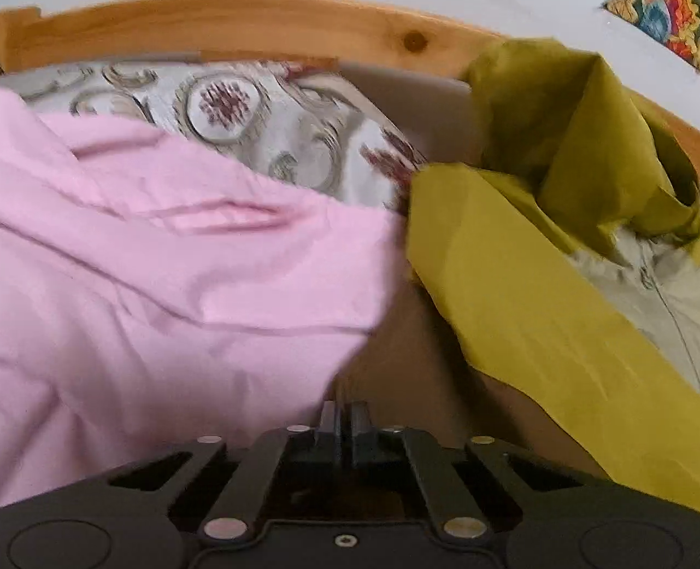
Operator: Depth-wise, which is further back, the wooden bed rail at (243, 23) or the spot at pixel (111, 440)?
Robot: The wooden bed rail at (243, 23).
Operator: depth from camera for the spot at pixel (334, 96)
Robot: 12.2 in.
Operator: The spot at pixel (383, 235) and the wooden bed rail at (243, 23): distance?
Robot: 8.5 in.
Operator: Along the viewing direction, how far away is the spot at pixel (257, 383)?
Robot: 6.8 in.
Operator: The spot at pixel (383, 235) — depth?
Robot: 10.9 in.
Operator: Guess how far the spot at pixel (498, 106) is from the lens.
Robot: 10.4 in.
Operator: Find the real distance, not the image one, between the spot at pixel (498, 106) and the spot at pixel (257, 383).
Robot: 9.7 in.
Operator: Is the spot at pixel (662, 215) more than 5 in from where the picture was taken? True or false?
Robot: True.
